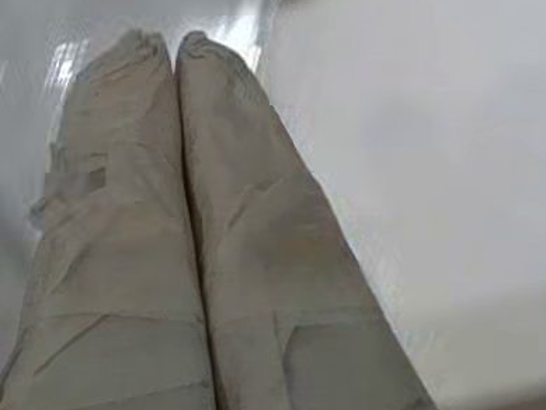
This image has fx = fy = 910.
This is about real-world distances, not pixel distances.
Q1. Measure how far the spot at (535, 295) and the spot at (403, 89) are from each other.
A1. about 116 millimetres

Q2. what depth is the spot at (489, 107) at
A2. about 354 millimetres

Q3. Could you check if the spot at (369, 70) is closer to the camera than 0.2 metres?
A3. nope

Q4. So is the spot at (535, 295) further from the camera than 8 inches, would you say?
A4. yep

